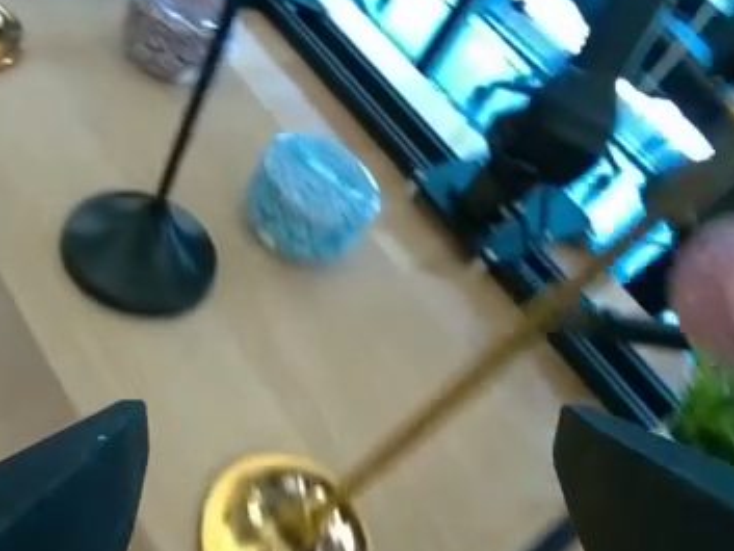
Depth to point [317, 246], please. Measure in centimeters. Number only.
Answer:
32.4
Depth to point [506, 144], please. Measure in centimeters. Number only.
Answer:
63.8
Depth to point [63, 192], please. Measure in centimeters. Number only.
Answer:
29.6
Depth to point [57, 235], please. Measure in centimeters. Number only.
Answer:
27.9
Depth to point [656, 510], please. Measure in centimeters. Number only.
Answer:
8.4
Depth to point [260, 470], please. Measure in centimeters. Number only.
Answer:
25.4
